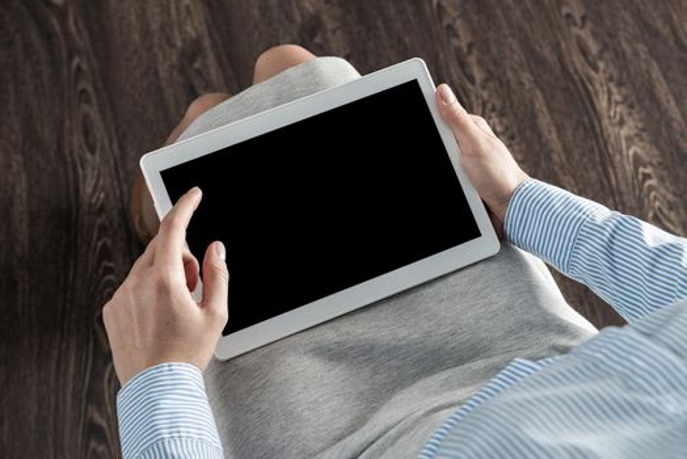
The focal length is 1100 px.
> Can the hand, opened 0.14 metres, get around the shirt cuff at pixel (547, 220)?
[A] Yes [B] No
[A] Yes
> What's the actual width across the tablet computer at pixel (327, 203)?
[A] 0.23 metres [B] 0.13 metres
[A] 0.23 metres
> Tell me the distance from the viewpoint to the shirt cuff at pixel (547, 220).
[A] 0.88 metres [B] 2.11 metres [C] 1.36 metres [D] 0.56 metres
[A] 0.88 metres
